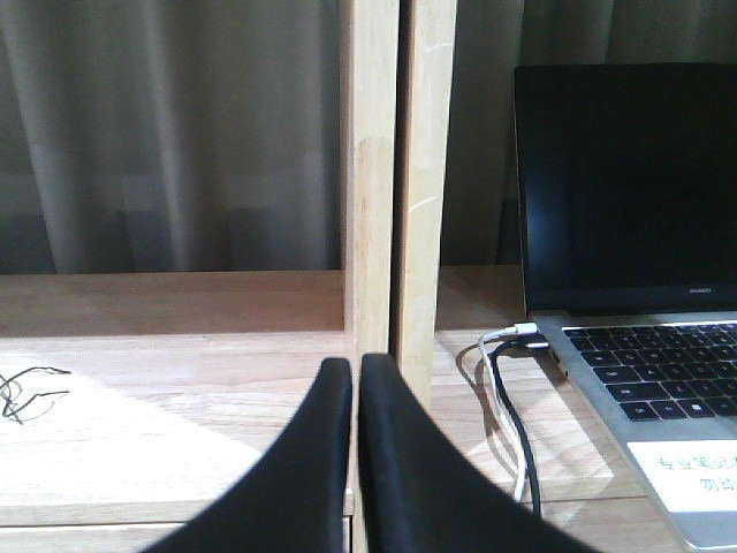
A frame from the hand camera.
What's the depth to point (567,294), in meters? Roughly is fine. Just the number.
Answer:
0.49
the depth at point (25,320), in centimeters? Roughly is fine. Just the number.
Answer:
51
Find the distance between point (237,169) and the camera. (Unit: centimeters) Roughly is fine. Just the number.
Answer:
64
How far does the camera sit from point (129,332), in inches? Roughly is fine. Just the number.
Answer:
19
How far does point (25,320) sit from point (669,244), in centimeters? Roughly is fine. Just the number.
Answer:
57
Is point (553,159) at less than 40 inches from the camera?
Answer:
yes
